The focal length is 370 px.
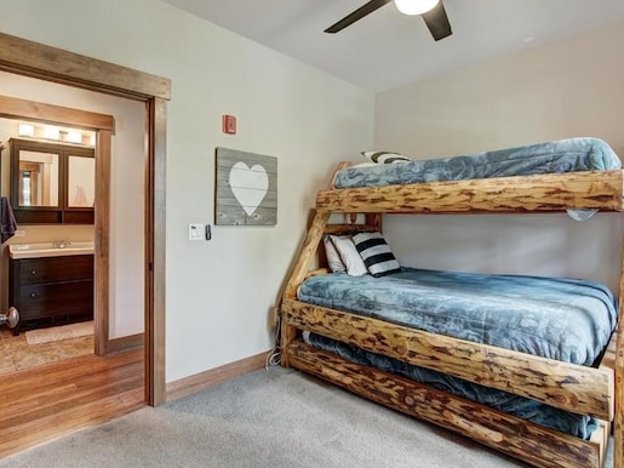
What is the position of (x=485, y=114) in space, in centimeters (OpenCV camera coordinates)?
(152, -105, 330)

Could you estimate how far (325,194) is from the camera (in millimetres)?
3066

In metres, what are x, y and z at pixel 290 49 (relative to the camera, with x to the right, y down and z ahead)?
(-0.18, -1.52, 3.03)

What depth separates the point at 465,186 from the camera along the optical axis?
227cm

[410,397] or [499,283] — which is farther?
[499,283]

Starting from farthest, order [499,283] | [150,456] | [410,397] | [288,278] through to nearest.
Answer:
[288,278] → [499,283] → [410,397] → [150,456]

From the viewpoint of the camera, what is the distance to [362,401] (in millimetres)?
2569

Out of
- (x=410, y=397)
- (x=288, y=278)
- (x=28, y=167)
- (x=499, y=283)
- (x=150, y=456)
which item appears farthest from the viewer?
(x=28, y=167)

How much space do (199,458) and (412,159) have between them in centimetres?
309

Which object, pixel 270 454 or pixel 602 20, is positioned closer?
pixel 270 454

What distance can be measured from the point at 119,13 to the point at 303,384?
2.75 metres

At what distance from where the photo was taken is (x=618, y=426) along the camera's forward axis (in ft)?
5.24

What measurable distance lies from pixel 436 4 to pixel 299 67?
5.22 feet

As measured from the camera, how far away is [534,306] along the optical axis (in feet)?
6.65

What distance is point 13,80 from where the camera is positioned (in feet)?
9.57

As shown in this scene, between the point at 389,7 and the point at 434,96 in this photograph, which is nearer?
the point at 389,7

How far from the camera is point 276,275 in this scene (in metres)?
3.21

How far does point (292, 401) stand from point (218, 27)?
270cm

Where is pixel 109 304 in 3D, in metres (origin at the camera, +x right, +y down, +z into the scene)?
(-1.85, 0.64, 3.36)

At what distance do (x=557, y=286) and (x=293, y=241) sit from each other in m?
1.99

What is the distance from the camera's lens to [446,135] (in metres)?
3.55

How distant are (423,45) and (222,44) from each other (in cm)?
158

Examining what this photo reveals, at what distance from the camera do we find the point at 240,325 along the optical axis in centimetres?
295
